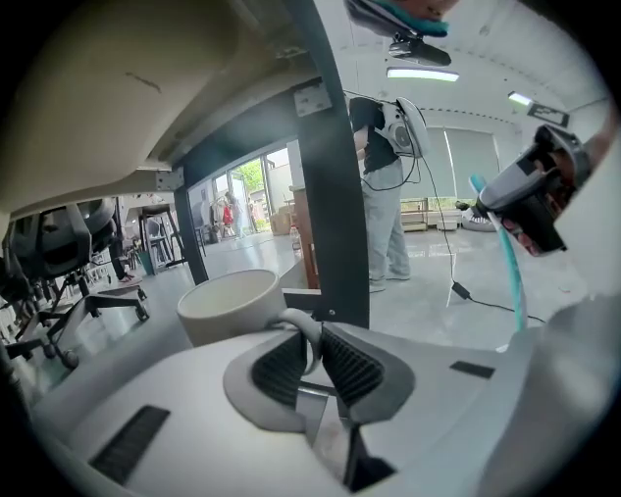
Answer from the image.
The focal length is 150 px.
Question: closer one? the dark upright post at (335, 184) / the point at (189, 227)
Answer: The dark upright post at (335, 184) and the point at (189, 227) differ in depth, and the closer of them is the dark upright post at (335, 184).

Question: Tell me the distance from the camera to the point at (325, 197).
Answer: In this image, the depth of the point at (325, 197) is roughly 17.0 cm.

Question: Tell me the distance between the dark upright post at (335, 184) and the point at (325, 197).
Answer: A straight line from the dark upright post at (335, 184) to the point at (325, 197) would be 1.9 cm long.

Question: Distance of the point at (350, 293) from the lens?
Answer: The camera is separated from the point at (350, 293) by 19.2 cm.

